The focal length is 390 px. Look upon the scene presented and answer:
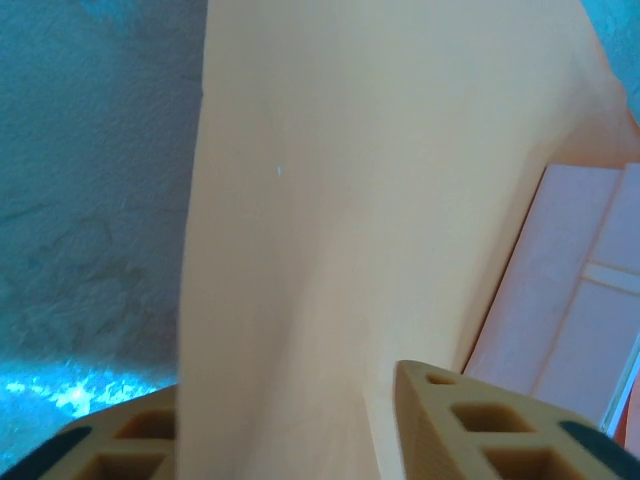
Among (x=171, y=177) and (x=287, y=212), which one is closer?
(x=171, y=177)

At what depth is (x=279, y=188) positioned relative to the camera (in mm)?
125

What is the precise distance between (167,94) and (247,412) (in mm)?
106

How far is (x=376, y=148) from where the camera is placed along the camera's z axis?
14.7cm

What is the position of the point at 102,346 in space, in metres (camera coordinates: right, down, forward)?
(-0.058, 0.030, 0.105)

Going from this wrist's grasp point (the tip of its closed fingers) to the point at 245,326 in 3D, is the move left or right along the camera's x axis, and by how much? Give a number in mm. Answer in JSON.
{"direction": "left", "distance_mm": 24}

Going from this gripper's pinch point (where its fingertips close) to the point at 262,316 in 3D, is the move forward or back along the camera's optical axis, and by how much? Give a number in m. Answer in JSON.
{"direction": "forward", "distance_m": 0.036}

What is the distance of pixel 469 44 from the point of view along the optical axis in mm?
163

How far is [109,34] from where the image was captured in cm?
9.0

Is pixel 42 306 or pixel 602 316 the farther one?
pixel 602 316

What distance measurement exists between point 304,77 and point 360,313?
0.093 m

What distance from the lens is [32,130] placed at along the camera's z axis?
0.086 m

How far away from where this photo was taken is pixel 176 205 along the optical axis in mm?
109

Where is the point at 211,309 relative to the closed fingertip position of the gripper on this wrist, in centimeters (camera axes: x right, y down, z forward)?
(-3.2, -1.2, 2.4)

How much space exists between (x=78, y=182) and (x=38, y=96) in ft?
0.066

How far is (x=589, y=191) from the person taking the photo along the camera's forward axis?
0.668 ft

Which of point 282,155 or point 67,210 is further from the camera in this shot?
point 282,155

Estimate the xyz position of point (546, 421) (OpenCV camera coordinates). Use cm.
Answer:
(3.8, 3.0, 6.3)

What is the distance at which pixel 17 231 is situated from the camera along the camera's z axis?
8.9 centimetres

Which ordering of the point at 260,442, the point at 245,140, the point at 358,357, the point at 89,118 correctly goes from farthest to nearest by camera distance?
the point at 358,357
the point at 260,442
the point at 245,140
the point at 89,118

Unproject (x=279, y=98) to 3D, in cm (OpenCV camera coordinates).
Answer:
(-1.1, -4.2, 11.9)

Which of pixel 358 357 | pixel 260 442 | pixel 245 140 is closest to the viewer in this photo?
pixel 245 140

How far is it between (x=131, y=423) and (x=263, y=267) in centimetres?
6.4

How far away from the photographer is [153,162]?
0.336ft

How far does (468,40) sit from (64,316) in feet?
0.578

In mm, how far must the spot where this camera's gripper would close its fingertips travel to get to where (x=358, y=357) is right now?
76

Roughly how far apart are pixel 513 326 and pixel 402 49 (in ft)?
0.509
